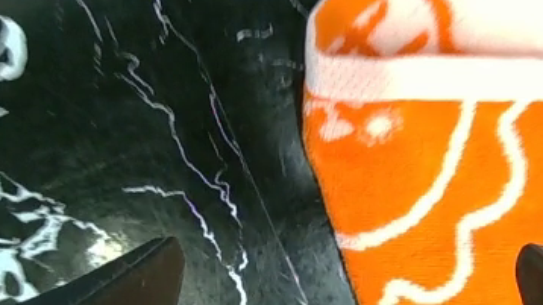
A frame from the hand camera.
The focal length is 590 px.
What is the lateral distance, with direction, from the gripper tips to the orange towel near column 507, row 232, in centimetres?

6.1 to the right

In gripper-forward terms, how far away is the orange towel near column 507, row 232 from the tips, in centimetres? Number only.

5.3

